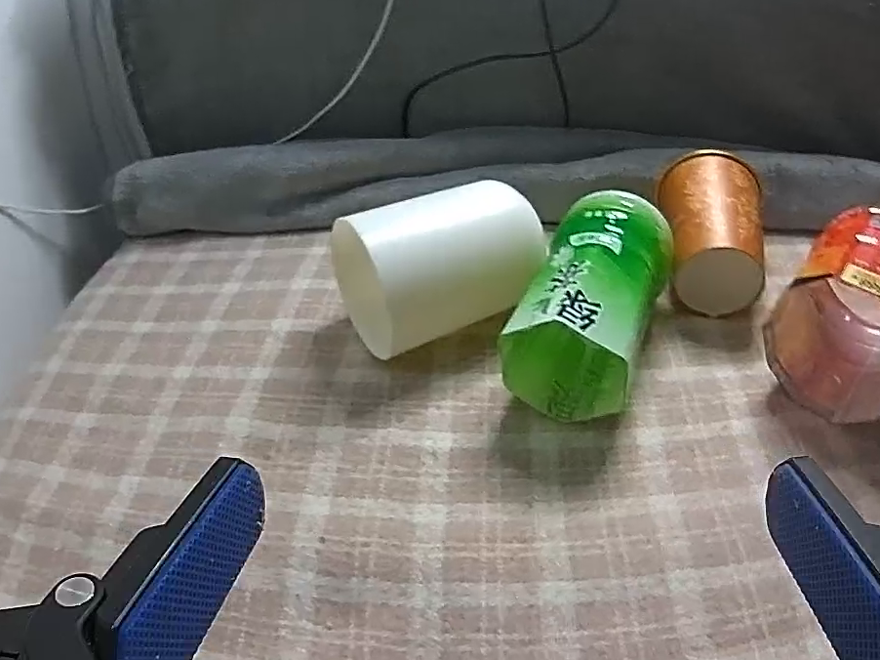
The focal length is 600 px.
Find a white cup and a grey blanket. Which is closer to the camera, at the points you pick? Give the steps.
White cup: pixel (427, 267), depth ≈ 27.2 cm
Grey blanket: pixel (313, 183), depth ≈ 38.8 cm
Depths: 27.2 < 38.8
Closer: white cup
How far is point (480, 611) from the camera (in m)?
0.194
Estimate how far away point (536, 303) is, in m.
0.258
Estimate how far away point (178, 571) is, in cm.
7.2
